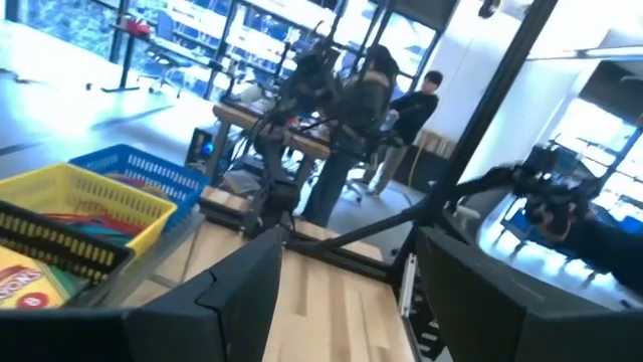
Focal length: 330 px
(1) In this image, which is closer: pixel (x=233, y=118) or pixel (x=134, y=74)? Reply in plain English.
Solution: That's pixel (x=233, y=118).
(2) Which is further off, pixel (x=115, y=158) or pixel (x=623, y=183)? Reply in plain English.
Solution: That would be pixel (x=623, y=183).
(3) What distance is pixel (x=16, y=127) from the camera at? Reply in plain English.
Solution: That's 245 cm.
(4) Work out how far pixel (x=51, y=33) is from the camera's viewpoint. Reply in plain English.
Solution: Depth: 422 cm.
(5) How far is pixel (x=420, y=160) from me, looking through this camera? Reply in plain English.
Solution: Close to 507 cm.
